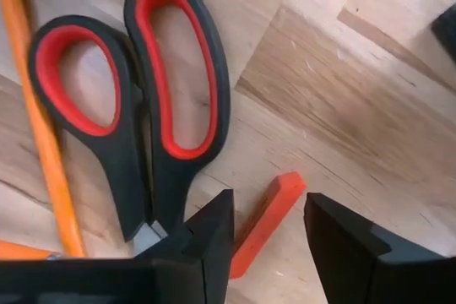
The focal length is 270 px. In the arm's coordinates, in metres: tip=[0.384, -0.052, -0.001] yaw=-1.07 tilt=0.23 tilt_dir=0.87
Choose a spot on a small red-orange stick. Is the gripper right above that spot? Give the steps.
Small red-orange stick: at (266, 220)
Where the gripper would land: (273, 196)
Gap right in the image: about -0.003 m
Gap up in the image: about -0.011 m
Image right, in the arm's axes = (cos(yaw), sin(yaw)) = (cos(-1.07), sin(-1.07)) = (0.480, -0.877)
Image up, in the arm's axes = (-sin(yaw), cos(yaw)) = (0.877, 0.480)
Move = gap right * image right + gap up * image up = -0.003 * (0.480, -0.877) + (-0.011) * (0.877, 0.480) = (-0.011, -0.003) m
Goal = tip + move = (0.384, -0.052) + (-0.011, -0.003) = (0.373, -0.055) m
Length of the move = sqrt((-0.011)^2 + (-0.003)^2) = 0.011 m
Lined up (within 0.02 m)? 0.011 < 0.02, so yes
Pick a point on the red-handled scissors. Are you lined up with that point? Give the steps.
Red-handled scissors: at (140, 110)
Where the gripper would land: (273, 196)
Gap right in the image: about -0.053 m
Gap up in the image: about 0.034 m
Image right, in the arm's axes = (cos(yaw), sin(yaw)) = (cos(-1.07), sin(-1.07)) = (0.480, -0.877)
Image up, in the arm's axes = (-sin(yaw), cos(yaw)) = (0.877, 0.480)
Move = gap right * image right + gap up * image up = -0.053 * (0.480, -0.877) + 0.034 * (0.877, 0.480) = (0.004, 0.063) m
Goal = tip + move = (0.384, -0.052) + (0.004, 0.063) = (0.388, 0.011) m
Length of the move = sqrt(0.004^2 + 0.063^2) = 0.063 m
Lined up (within 0.02 m)? 0.063 >= 0.02, so no
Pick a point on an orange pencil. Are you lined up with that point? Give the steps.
Orange pencil: at (40, 127)
Where the gripper would land: (273, 196)
Gap right in the image: about -0.095 m
Gap up in the image: about 0.027 m
Image right, in the arm's axes = (cos(yaw), sin(yaw)) = (cos(-1.07), sin(-1.07)) = (0.480, -0.877)
Image up, in the arm's axes = (-sin(yaw), cos(yaw)) = (0.877, 0.480)
Move = gap right * image right + gap up * image up = -0.095 * (0.480, -0.877) + 0.027 * (0.877, 0.480) = (-0.022, 0.096) m
Goal = tip + move = (0.384, -0.052) + (-0.022, 0.096) = (0.362, 0.044) m
Length of the move = sqrt((-0.022)^2 + 0.096^2) = 0.098 m
Lined up (within 0.02 m)? 0.098 >= 0.02, so no
